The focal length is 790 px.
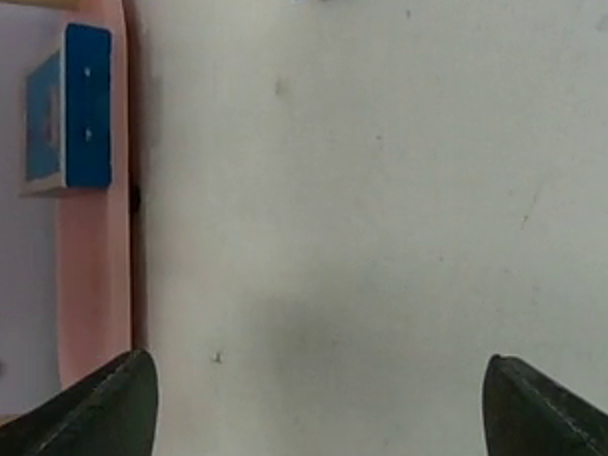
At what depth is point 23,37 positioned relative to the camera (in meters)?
0.845

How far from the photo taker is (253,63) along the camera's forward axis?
436 millimetres

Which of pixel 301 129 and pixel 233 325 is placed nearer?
pixel 301 129

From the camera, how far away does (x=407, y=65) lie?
313 mm

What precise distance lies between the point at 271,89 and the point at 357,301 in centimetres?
13.5

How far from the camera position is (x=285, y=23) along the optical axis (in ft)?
1.328

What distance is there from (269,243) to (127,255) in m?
0.207

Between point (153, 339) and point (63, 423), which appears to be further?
point (153, 339)

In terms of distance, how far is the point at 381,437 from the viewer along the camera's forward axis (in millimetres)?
325

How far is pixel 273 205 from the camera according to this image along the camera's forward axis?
0.415 metres

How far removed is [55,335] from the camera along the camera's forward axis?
856 millimetres

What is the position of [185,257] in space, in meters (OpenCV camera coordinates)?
(-0.079, 0.020, 0.525)

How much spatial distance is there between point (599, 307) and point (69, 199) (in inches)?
21.64

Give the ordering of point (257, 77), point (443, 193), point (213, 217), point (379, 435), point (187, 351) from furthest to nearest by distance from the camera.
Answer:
point (187, 351) > point (213, 217) > point (257, 77) > point (379, 435) > point (443, 193)

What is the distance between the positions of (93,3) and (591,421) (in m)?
0.593

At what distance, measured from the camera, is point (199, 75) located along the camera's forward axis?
50.4 centimetres

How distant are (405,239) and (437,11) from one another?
0.088 m

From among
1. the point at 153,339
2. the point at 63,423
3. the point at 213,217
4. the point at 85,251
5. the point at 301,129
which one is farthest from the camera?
the point at 85,251

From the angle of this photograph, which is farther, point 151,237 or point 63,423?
point 151,237

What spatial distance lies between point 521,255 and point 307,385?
15.7 centimetres

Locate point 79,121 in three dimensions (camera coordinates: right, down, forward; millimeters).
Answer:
(-158, -75, 560)

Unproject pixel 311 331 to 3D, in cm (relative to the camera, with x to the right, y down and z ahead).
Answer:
(0.3, 5.0, 37.7)

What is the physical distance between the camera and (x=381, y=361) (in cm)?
32.6
